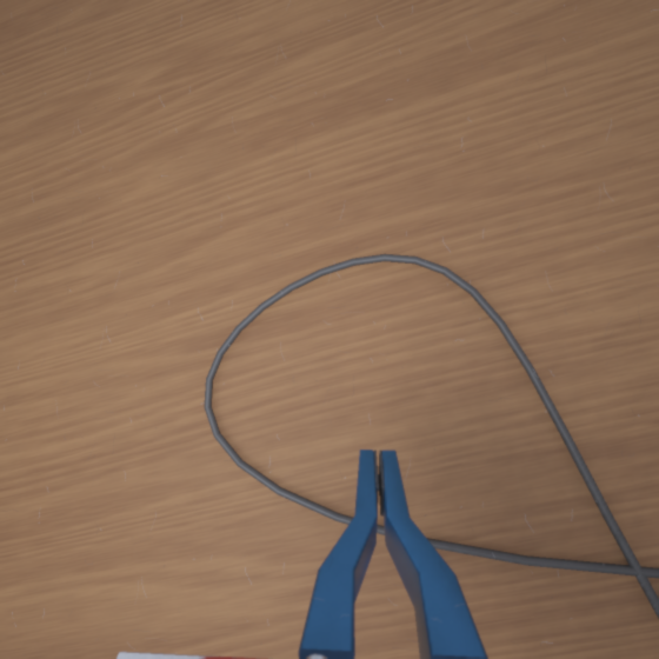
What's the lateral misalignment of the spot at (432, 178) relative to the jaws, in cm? About 3.5cm to the right.
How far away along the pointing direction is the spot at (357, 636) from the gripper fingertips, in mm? 6mm or so.
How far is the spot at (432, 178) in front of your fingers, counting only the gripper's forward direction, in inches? Approximately 5.8in.
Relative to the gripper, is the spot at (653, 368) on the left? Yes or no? no
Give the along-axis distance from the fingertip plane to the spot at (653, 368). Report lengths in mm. Approximately 71mm.
